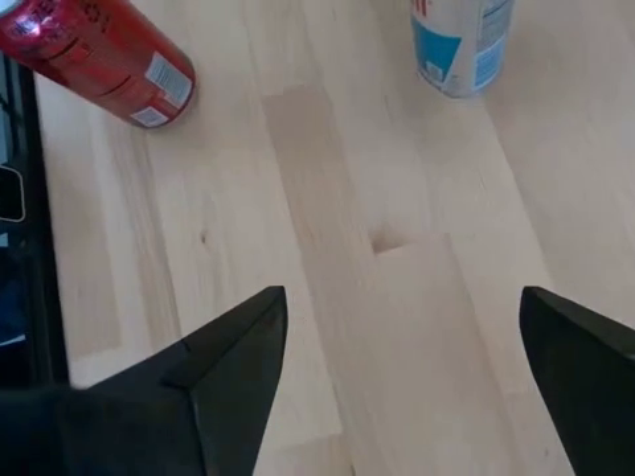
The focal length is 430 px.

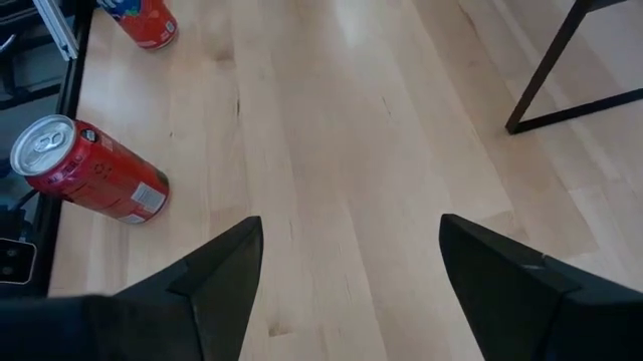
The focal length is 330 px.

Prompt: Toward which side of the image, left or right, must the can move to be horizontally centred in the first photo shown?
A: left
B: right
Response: A: left

